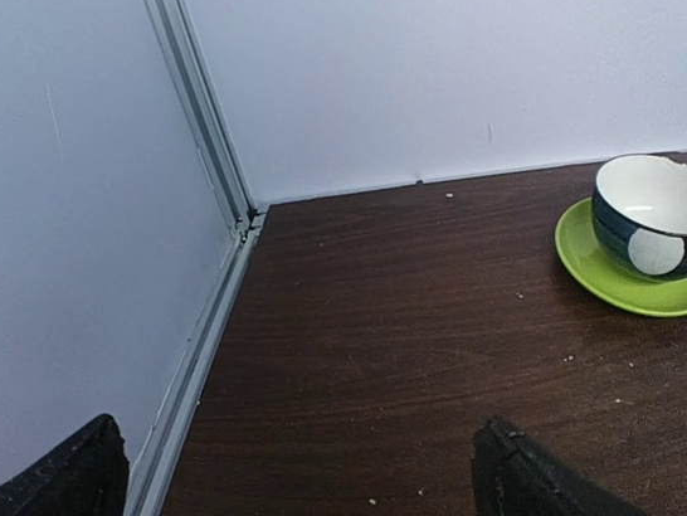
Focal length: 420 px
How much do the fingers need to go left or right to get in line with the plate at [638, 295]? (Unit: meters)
Right by 0.244 m

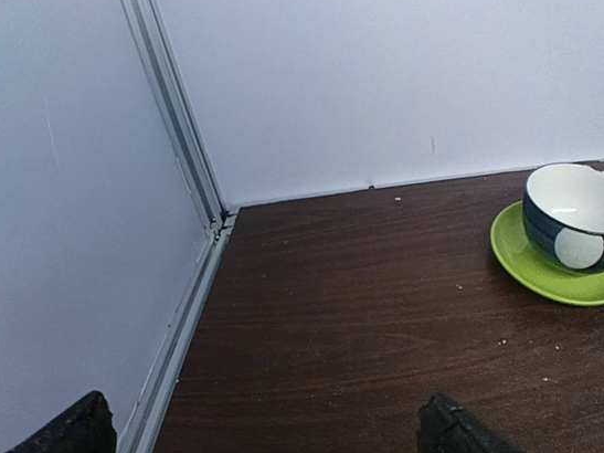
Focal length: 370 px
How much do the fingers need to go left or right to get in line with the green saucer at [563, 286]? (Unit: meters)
Right by 0.246 m

